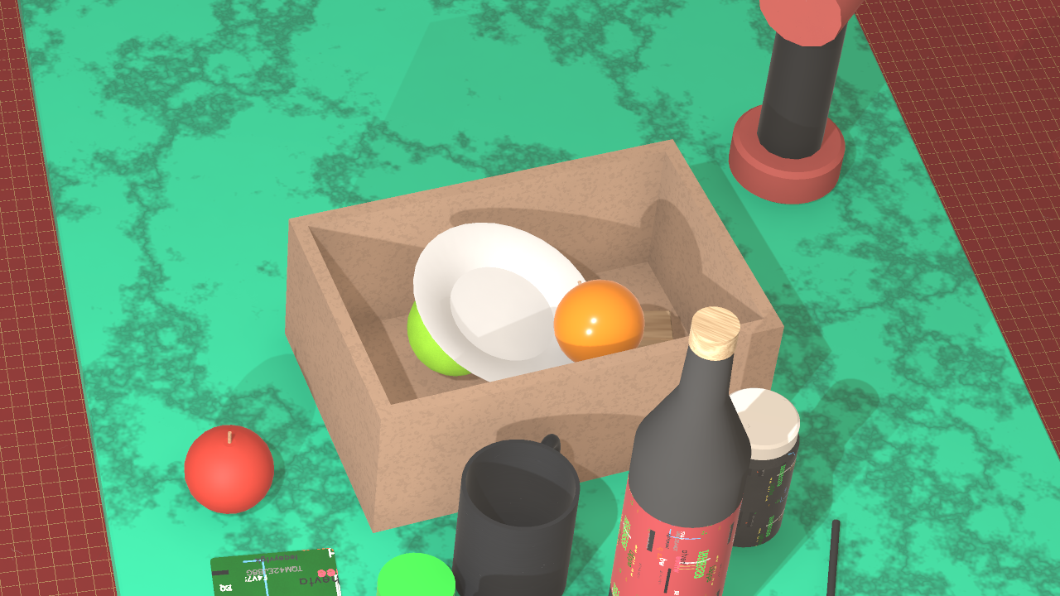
Let me know the depth of the bottle @ x=686, y=476. Report lengths in cm. Say it as you would aloud. one hundred eighty-five centimetres
How far is it from the point at x=349, y=36 over to the plate @ x=493, y=298? Report lengths in cm. Say it as you would aloud. forty centimetres
Where along the depth axis is the point at x=625, y=438, counting from the camera? Report lengths in cm. Say it as you would aloud. two hundred eight centimetres
